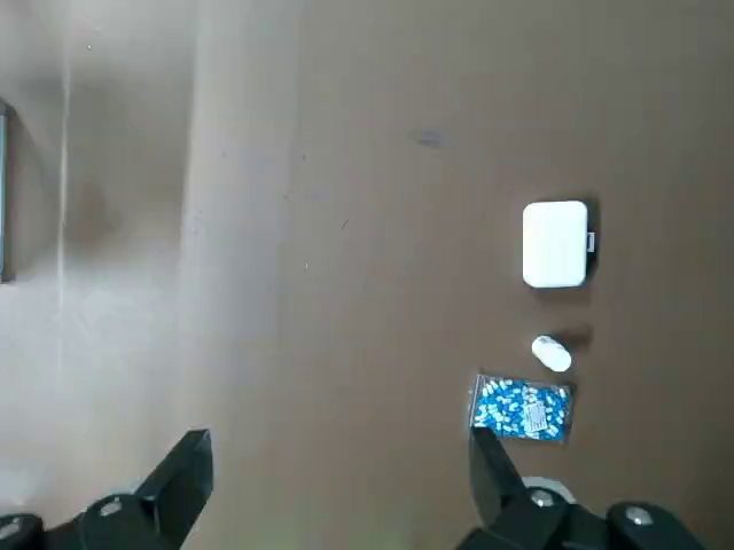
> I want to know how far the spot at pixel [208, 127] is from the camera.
56.7 cm
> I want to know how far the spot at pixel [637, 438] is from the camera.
63.4 cm
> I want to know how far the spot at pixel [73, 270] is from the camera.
60.0 cm
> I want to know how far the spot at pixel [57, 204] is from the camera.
58.5 cm
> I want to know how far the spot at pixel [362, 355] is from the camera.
61.6 cm
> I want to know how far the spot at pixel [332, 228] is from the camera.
58.7 cm
